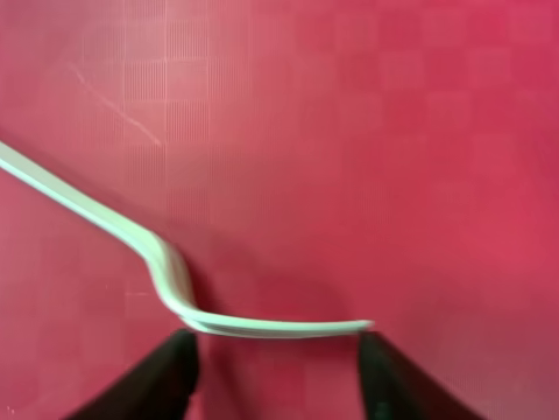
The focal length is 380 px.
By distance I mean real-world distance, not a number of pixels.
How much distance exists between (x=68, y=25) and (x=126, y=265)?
0.074m

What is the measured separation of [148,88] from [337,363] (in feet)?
0.314

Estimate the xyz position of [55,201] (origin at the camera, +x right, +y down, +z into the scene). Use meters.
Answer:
(-0.065, -0.003, 0.109)

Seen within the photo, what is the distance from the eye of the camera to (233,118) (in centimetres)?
11.0

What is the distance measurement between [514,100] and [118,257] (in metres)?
0.123

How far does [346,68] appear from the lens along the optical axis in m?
0.110

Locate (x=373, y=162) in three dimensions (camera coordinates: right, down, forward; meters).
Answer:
(0.027, -0.013, 0.108)

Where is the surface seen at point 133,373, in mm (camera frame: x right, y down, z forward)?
(-26, 29, 67)

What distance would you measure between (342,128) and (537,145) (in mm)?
56

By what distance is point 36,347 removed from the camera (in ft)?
0.351

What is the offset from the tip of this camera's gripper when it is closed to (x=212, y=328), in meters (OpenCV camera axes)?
(-0.018, -0.002, 0.008)

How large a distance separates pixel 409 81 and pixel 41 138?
109 mm

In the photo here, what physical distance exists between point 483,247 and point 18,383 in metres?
0.138

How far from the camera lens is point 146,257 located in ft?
0.348

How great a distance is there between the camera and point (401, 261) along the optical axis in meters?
0.106

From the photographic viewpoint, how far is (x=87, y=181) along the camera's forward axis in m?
0.109

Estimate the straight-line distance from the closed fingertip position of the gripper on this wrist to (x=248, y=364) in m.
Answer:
0.016

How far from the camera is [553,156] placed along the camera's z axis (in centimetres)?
10.7

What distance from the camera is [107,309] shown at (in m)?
0.107

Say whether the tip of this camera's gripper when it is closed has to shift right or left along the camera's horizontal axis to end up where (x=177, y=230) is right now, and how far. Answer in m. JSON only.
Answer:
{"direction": "left", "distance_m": 0.029}

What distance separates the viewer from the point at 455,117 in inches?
4.27

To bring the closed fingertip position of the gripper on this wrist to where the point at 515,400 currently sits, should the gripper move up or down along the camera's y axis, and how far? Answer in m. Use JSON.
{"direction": "down", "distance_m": 0.018}
